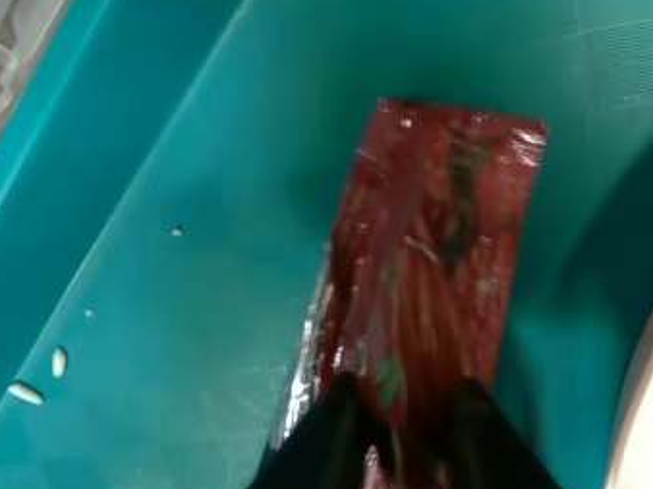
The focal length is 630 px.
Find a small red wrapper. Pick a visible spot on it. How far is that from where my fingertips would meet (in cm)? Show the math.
Where the fingertips would meet: pixel (403, 406), depth: about 9.5 cm
Small red wrapper: pixel (449, 161), depth: about 9.7 cm
Forward = object depth - fingertip depth = 9.7 - 9.5 = 0.2 cm
Right of the fingertips: about 0.7 cm
Down from the fingertips: about -3.7 cm
Distance = sqrt(forward^2 + right^2 + down^2) = sqrt(0.2^2 + 0.7^2 + (-3.7)^2) = 3.8 cm
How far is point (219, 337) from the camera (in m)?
0.115
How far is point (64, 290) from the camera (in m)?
0.113
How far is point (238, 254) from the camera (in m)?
0.111
